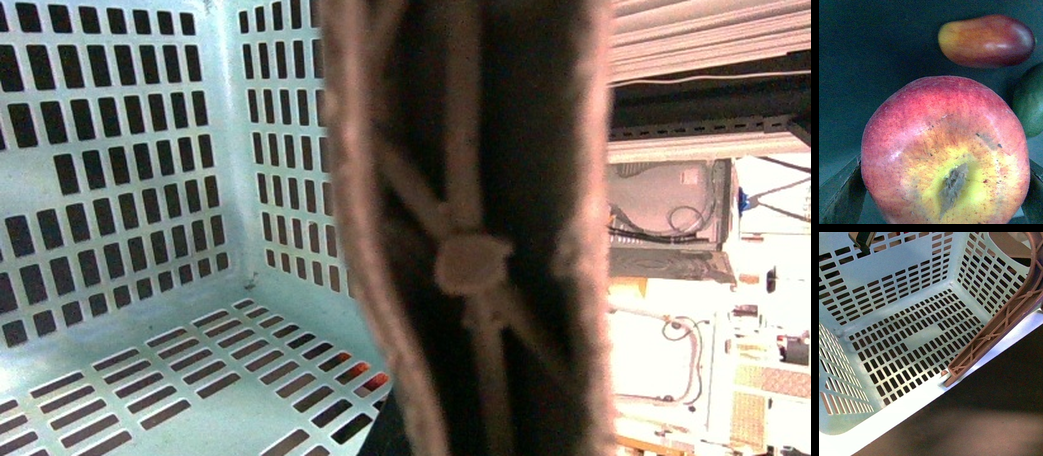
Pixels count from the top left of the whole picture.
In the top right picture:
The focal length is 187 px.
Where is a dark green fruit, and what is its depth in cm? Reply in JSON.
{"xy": [1041, 95], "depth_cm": 21.3}
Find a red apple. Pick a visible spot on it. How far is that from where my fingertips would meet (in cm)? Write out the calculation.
Where the fingertips would meet: pixel (939, 155), depth ≈ 10.0 cm
Red apple: pixel (946, 153), depth ≈ 6.5 cm
Forward = object depth - fingertip depth = 6.5 - 10.0 = -3.5 cm
Right of the fingertips ≈ 0.0 cm
Down from the fingertips ≈ -0.9 cm
Straight-line distance = √(forward² + right² + down²) = √((-3.5)² + 0.0² + (-0.9)²) = 3.6 cm
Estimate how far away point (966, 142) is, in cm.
6.5
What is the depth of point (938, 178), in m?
0.066
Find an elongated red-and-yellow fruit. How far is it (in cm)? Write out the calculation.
Location: (988, 41)
Edges: (940, 47), (1033, 36)
Apparent span = √((1033 - 940)² + (47 - 36)²) = 94 px
True span ≈ 11.3 cm
Depth = focal length · true span / apparent span = 187 · 11.3 / 94 = 22.5 cm
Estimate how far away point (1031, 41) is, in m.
0.218
